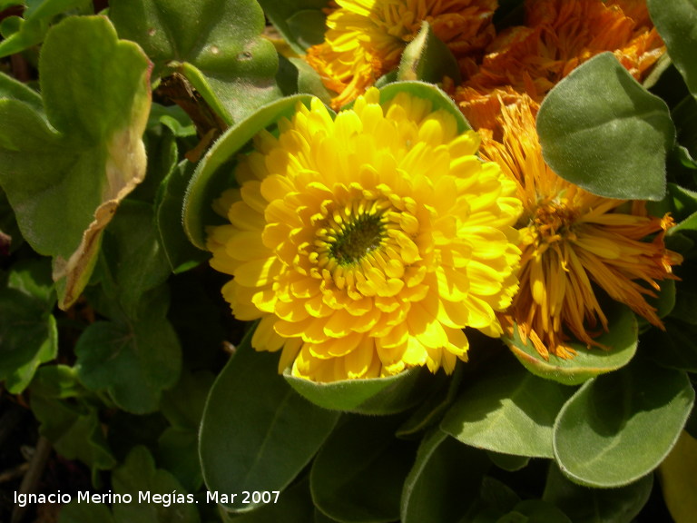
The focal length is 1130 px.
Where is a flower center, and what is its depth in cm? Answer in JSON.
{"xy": [357, 239], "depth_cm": 21.2}
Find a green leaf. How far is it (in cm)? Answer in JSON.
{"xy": [257, 429], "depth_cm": 22.8}
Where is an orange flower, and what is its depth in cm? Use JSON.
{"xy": [574, 245], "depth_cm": 21.8}
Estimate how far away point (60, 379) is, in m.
0.277
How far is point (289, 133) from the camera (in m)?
0.206
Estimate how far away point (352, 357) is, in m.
0.204
